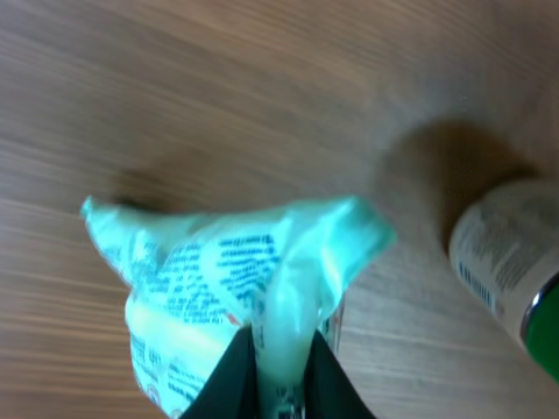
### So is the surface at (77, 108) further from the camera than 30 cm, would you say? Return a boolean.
false

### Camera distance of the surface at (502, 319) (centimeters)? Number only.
16.4

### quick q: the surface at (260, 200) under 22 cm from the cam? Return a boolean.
true

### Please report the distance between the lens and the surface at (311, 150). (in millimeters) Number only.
166

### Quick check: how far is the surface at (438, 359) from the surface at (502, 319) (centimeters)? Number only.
10.4

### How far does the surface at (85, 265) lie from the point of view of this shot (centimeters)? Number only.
17.5

